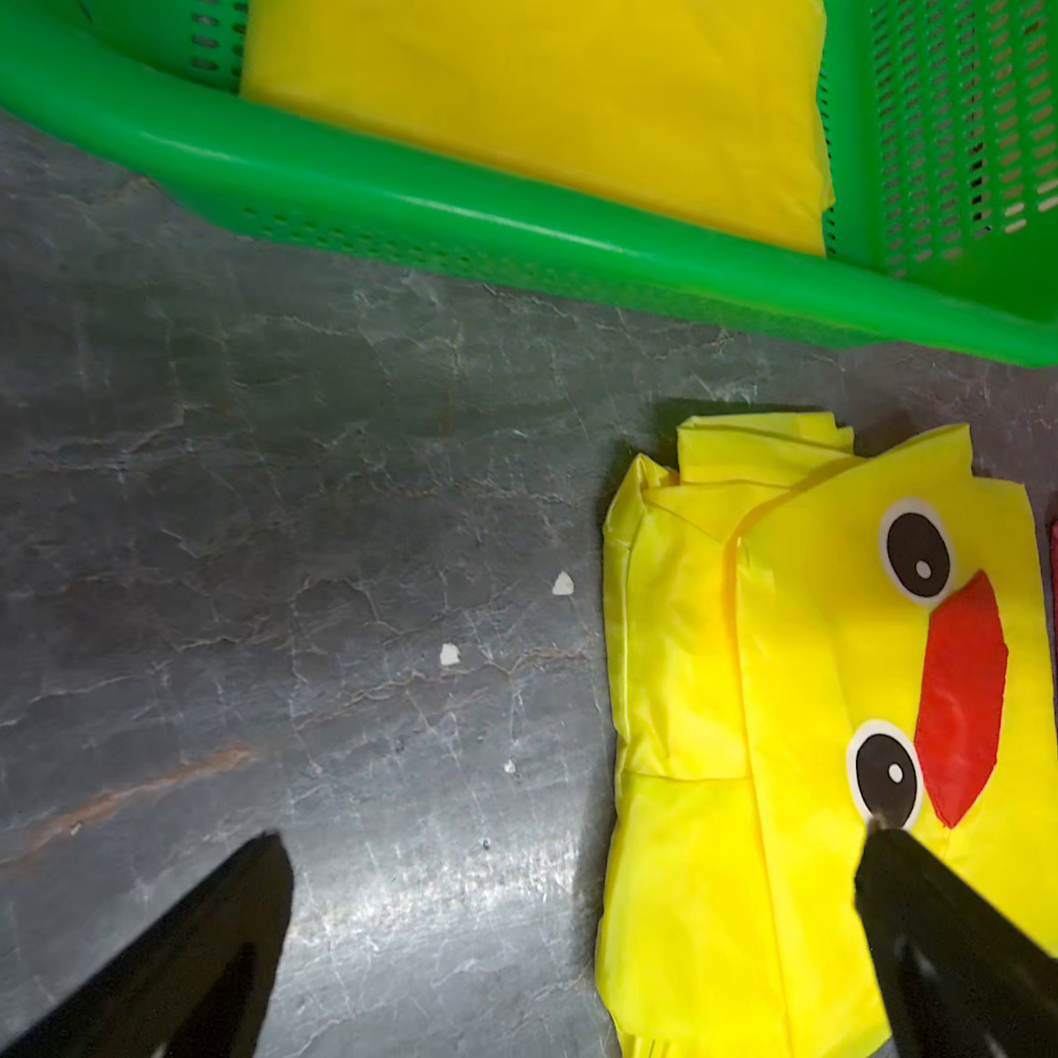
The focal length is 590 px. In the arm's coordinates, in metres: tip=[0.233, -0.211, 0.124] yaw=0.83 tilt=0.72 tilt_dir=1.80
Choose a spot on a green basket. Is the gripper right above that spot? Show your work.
Green basket: at (966, 93)
Going straight down, the gripper lands at: (422, 720)
Offset right in the picture ≈ 0.225 m
Offset up in the picture ≈ 0.249 m
Picture right, in the arm's axes = (cos(yaw), sin(yaw)) = (cos(0.83), sin(0.83)) = (0.675, 0.738)
Picture up, in the arm's axes = (-sin(yaw), cos(yaw)) = (-0.738, 0.675)
Move = offset right * picture right + offset up * picture up = 0.225 * (0.675, 0.738) + 0.249 * (-0.738, 0.675) = (-0.032, 0.334) m
Goal = tip + move = (0.233, -0.211) + (-0.032, 0.334) = (0.201, 0.123) m
Distance to move = sqrt((-0.032)^2 + 0.334^2) = 0.336 m
Lined up (within 0.02 m)? 0.336 >= 0.02, so no
